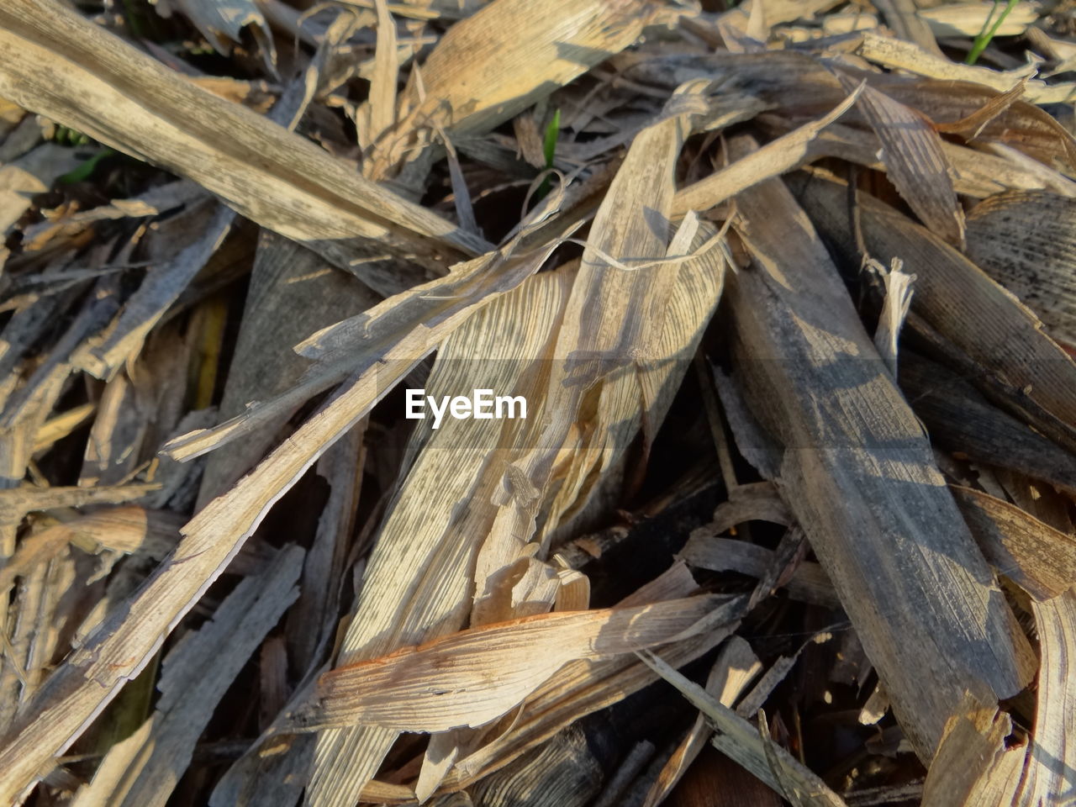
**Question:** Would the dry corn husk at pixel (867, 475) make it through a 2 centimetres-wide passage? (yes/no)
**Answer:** no

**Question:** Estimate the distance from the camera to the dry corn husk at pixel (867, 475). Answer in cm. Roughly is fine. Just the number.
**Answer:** 26

